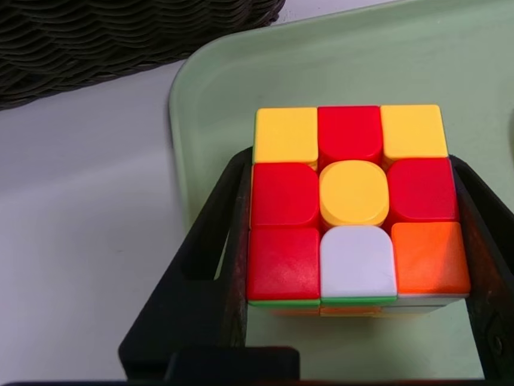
Prompt: Is the cube near (348, 123) broader than 0.83 cm? Yes or no?
Response: yes

Prompt: Is it left or right that the cube near (348, 123) needs to move in order to be horizontally centred in the image?
Response: left

